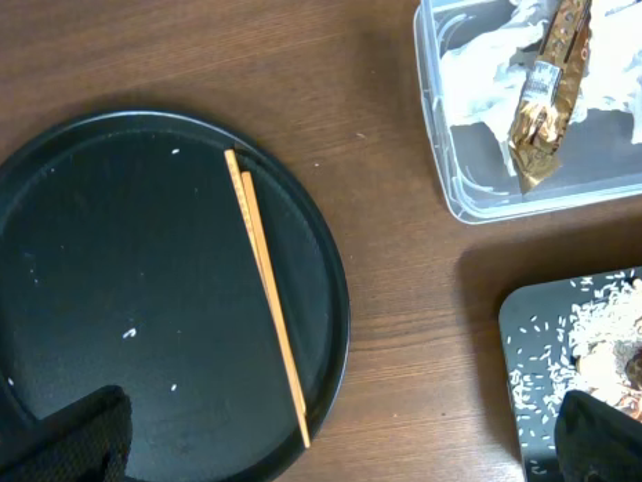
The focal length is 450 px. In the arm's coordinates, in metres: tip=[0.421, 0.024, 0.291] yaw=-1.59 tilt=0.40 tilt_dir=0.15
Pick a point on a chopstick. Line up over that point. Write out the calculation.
Chopstick: at (242, 180)
Where the gripper would land: (366, 275)
Offset right in the image ≈ -0.108 m
Offset up in the image ≈ 0.083 m
Image right, in the arm's axes = (cos(yaw), sin(yaw)) = (cos(-1.59), sin(-1.59)) = (-0.019, -1.000)
Image up, in the arm's axes = (-sin(yaw), cos(yaw)) = (1.000, -0.019)
Move = offset right × image right + offset up × image up = -0.108 × (-0.019, -1.000) + 0.083 × (1.000, -0.019) = (0.085, 0.106) m
Target = tip + move = (0.421, 0.024) + (0.085, 0.106) = (0.506, 0.130) m
Distance to move = √(0.085² + 0.106²) = 0.136 m
Already lined up (within 0.02 m)? 0.136 ≥ 0.02, so no
